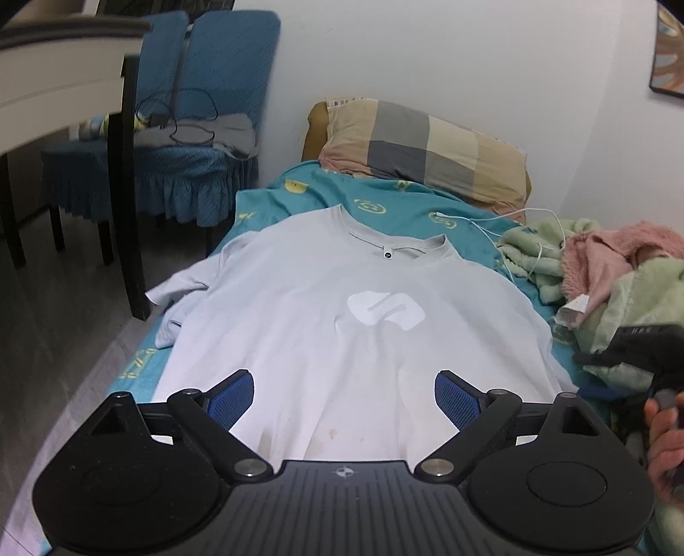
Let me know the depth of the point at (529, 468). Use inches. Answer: The point at (529, 468) sits 2.1 inches from the camera.
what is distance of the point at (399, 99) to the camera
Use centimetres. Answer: Measured from the camera, the point at (399, 99) is 100.8 centimetres away.
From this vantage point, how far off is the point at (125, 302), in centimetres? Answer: Measured from the camera, the point at (125, 302) is 82.7 centimetres away.
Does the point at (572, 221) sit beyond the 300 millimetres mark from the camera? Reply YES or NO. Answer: YES
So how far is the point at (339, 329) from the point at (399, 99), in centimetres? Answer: The distance of the point at (339, 329) from the point at (399, 99) is about 104.6 centimetres.
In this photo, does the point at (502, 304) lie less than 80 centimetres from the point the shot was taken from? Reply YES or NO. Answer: YES
